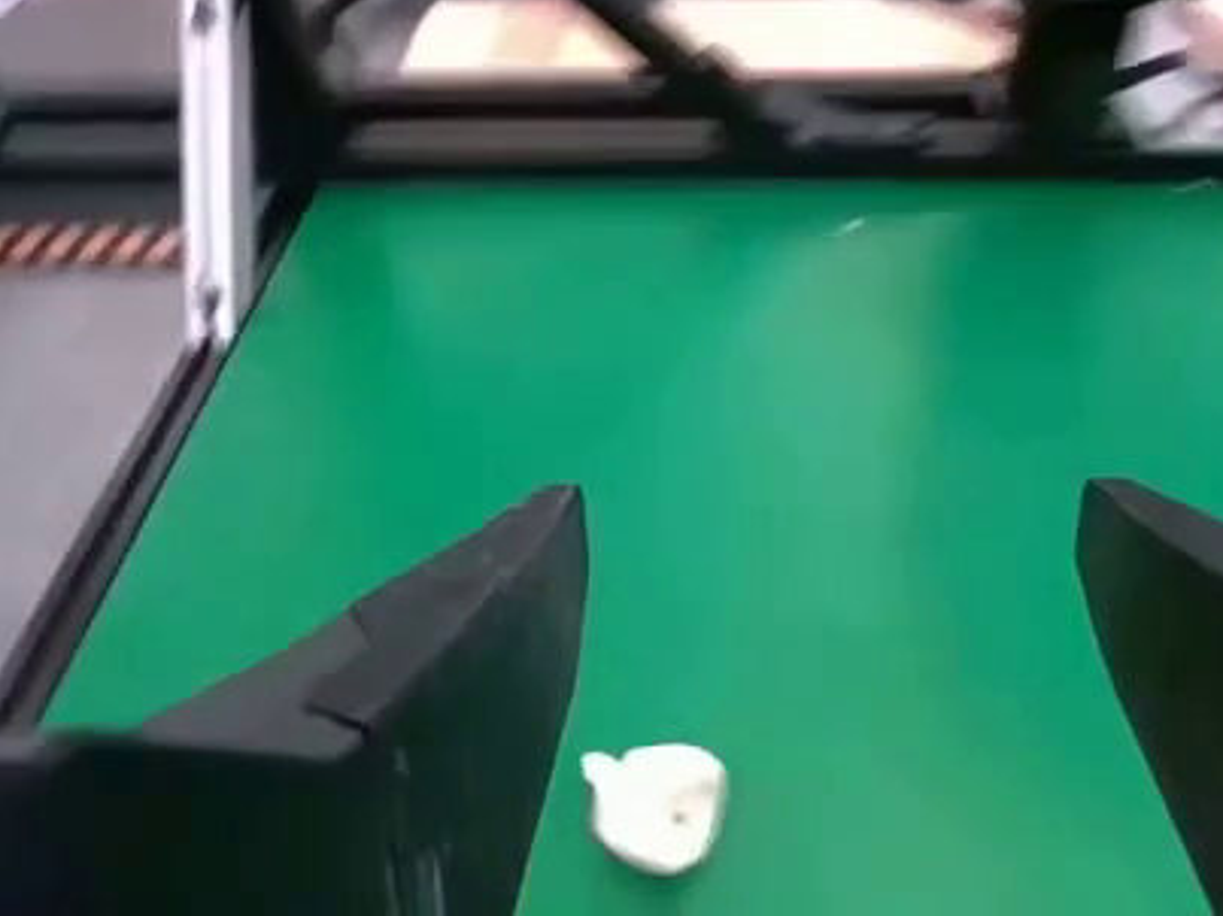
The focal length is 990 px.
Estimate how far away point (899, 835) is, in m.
0.272
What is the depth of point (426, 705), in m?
0.071
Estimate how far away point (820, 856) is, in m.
0.268
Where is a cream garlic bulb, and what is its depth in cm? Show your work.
Location: (660, 805)
Opposite edges: (590, 809), (723, 809)
Size in the image = 723 − 590 = 133 px
Real size ≈ 3.6 cm
Depth = focal length × real size ÷ size in the image = 990 × 3.6 ÷ 133 = 26.8 cm
